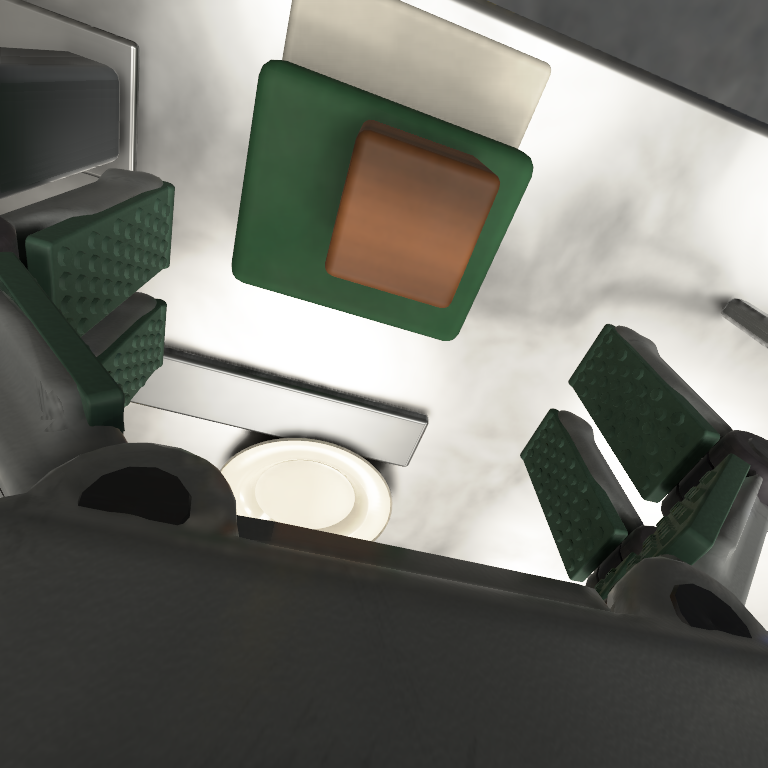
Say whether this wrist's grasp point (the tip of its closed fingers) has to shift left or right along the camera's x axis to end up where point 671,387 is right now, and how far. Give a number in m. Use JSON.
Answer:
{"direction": "right", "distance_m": 0.064}

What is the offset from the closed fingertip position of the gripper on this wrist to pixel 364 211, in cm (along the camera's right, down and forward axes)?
(-0.4, -3.5, -0.3)

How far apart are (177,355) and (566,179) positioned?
0.615 feet

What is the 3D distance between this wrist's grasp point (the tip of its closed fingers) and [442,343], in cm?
10.2

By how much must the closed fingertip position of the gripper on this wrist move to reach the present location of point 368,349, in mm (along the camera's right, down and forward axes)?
(-6, -6, 98)

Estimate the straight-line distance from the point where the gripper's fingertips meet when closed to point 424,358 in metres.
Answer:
0.10

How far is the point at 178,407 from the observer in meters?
0.24

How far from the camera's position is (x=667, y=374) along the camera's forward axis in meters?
0.10

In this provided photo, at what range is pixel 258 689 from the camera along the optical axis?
28 millimetres

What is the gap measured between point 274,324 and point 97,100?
0.10 meters

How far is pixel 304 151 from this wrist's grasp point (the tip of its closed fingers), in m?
0.07

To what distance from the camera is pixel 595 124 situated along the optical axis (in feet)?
0.57

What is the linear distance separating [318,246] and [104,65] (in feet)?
0.29

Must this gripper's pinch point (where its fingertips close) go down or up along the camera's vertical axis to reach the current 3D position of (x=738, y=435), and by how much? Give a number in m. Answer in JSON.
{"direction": "down", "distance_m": 0.021}

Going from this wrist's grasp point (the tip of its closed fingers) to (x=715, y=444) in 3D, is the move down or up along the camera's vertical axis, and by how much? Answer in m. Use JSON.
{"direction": "down", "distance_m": 0.024}

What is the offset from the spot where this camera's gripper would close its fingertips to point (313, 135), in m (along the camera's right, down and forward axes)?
(-0.021, -0.069, 0.022)

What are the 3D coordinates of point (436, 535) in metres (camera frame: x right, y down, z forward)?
(0.035, 0.100, 0.306)

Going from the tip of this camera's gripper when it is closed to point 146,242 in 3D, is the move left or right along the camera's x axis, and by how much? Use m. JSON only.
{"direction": "left", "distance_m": 0.049}

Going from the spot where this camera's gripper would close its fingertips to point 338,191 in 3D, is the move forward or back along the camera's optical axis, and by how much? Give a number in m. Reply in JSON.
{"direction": "forward", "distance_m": 0.031}

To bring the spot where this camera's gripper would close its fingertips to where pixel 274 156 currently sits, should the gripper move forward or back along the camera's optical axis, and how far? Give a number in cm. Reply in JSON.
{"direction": "forward", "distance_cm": 2.5}
